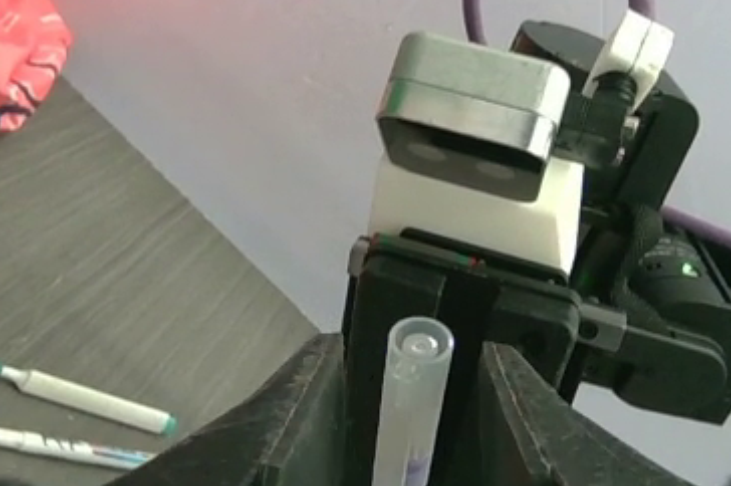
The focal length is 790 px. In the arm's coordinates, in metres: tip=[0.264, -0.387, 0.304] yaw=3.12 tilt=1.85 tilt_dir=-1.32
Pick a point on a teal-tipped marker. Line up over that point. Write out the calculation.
Teal-tipped marker: at (33, 382)
Where the gripper would land: (408, 353)
Offset right in the image ≈ -0.030 m
Offset up in the image ≈ 0.217 m (measured parallel to the ground, though from here the point appears below the landing spot)
Image right, in the arm's axes = (cos(yaw), sin(yaw)) = (cos(3.12), sin(3.12)) = (-1.000, 0.022)
Image up, in the arm's axes = (-sin(yaw), cos(yaw)) = (-0.022, -1.000)
Move = offset right × image right + offset up × image up = -0.030 × (-1.000, 0.022) + 0.217 × (-0.022, -1.000) = (0.025, -0.218) m
Goal = tip + move = (0.264, -0.387) + (0.025, -0.218) = (0.289, -0.605) m
Length of the move = √(0.025² + (-0.218)²) = 0.219 m
Lined up before moving (within 0.02 m)? 0.219 ≥ 0.02, so no
